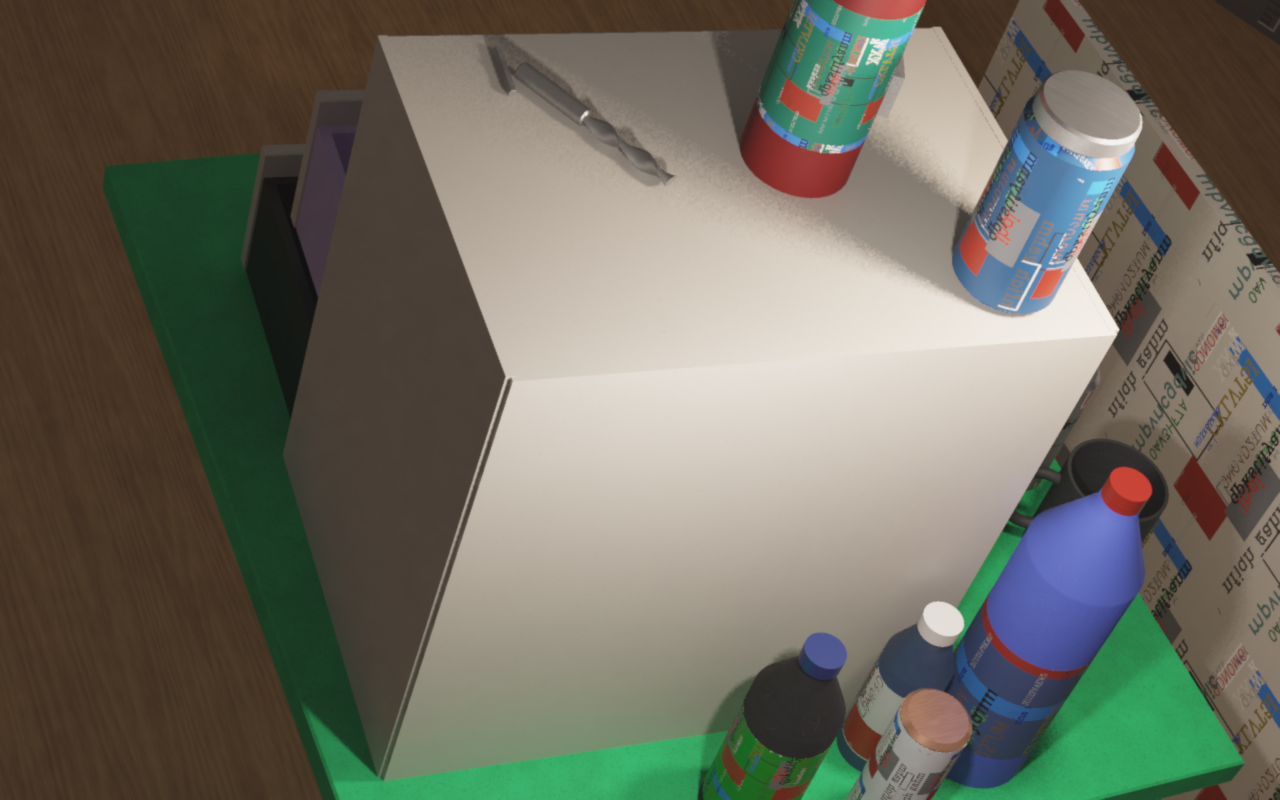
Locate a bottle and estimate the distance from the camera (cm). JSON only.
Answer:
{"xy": [782, 727], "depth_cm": 159.4}

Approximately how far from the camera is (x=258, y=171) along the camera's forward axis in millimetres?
1869

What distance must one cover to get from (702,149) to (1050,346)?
0.845ft

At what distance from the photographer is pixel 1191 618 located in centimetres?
219.1

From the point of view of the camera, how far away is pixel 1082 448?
6.295ft

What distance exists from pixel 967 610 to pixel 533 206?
625 mm

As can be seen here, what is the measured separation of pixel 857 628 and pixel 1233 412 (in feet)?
1.858

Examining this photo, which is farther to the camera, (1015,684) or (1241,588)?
(1241,588)

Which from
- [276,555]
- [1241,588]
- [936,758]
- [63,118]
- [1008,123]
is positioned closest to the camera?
[936,758]

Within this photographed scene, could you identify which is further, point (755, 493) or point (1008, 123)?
point (1008, 123)

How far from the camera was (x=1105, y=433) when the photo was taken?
2.272 meters

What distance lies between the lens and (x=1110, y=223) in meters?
2.224

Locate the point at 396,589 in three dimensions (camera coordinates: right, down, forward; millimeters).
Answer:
(-163, 127, 1580)

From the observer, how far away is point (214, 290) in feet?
6.312

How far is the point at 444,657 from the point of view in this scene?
155.5 cm

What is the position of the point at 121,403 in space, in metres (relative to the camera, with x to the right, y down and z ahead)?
(-0.642, 0.004, 2.921)

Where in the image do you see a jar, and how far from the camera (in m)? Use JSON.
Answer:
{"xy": [1047, 191], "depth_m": 1.423}

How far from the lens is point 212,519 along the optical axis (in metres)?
2.837

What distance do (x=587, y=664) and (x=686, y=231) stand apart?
32.8cm
